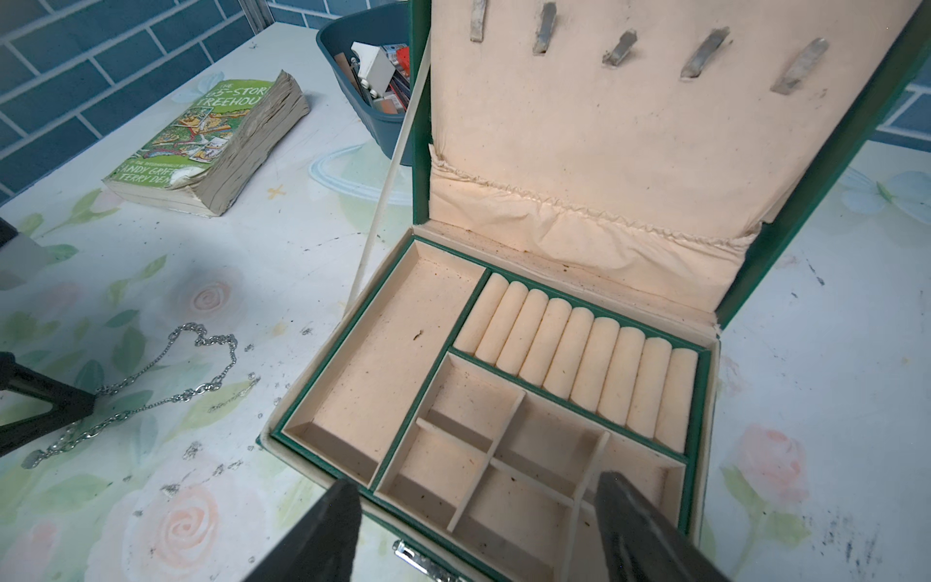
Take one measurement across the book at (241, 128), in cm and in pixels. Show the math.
True span ≈ 21.2 cm
Opposite edges: (152, 205), (296, 83)
Apparent span = √((296 - 152)² + (205 - 83)²) = 189 px
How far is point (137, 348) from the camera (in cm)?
28.1
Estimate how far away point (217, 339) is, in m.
0.283
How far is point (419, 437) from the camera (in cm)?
19.6
